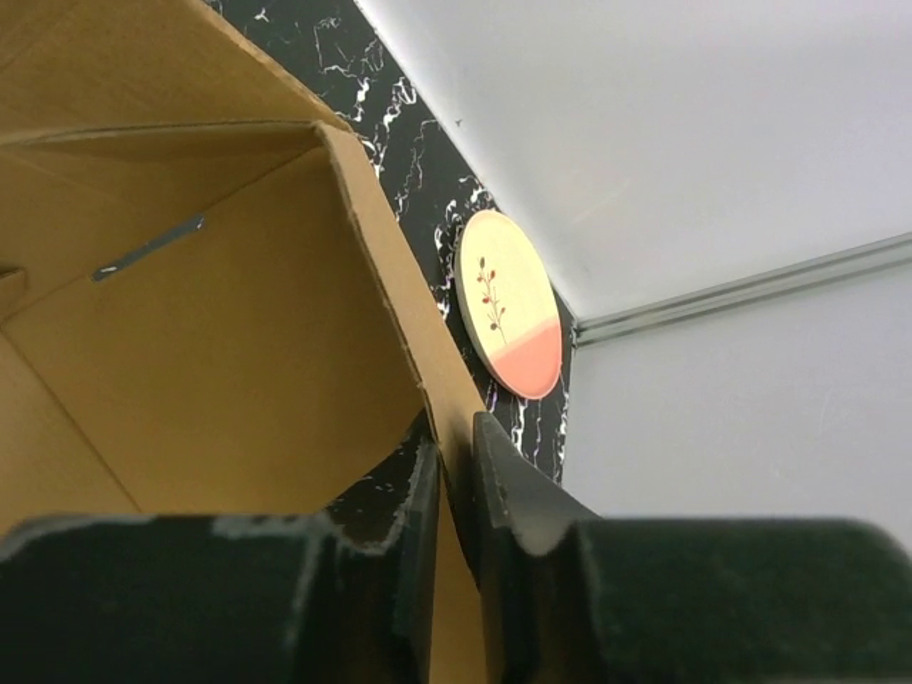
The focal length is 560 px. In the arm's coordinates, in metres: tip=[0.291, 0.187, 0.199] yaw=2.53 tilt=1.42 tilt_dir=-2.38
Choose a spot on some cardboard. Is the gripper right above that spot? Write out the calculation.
Cardboard: at (242, 369)
Going straight down, the gripper lands at: (268, 466)
Offset right in the image ~ -0.020 m
Offset up in the image ~ 0.028 m
Image right, in the arm's axes = (cos(yaw), sin(yaw)) = (cos(2.53), sin(2.53)) = (-0.819, 0.574)
Image up, in the arm's axes = (-sin(yaw), cos(yaw)) = (-0.574, -0.819)
Move = offset right * image right + offset up * image up = -0.020 * (-0.819, 0.574) + 0.028 * (-0.574, -0.819) = (0.000, -0.034) m
New position = tip + move = (0.291, 0.187) + (0.000, -0.034) = (0.291, 0.153) m
Length of the move = sqrt(0.000**2 + (-0.034)**2) = 0.034 m
Lined up (within 0.02 m)? 0.034 >= 0.02, so no
